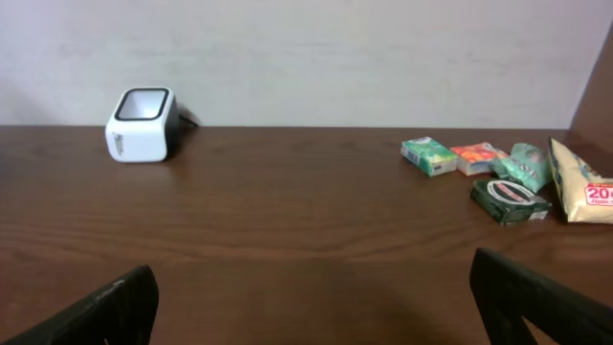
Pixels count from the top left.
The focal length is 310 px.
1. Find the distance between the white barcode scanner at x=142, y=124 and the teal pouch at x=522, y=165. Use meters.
0.557 m.
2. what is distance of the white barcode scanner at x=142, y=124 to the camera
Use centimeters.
46.9 cm.
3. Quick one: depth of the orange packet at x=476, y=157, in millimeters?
467 mm.
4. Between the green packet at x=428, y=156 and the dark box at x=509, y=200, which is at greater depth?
The green packet.
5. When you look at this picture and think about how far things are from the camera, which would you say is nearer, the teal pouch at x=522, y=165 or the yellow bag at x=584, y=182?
The yellow bag.
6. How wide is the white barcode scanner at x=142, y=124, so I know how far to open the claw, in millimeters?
110 mm.
